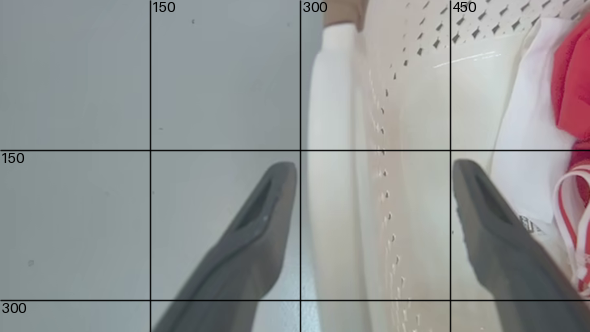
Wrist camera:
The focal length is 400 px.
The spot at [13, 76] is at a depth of 27.6 cm.
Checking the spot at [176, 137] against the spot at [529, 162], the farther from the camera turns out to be the spot at [176, 137].
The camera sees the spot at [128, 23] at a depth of 26.0 cm.
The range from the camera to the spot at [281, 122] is 24.7 cm.
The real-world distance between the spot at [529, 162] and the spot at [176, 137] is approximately 20.9 cm.
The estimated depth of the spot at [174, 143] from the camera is 25.9 cm.
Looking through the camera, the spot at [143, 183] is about 26.3 cm away.
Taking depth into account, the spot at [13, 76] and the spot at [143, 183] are 10.8 cm apart.
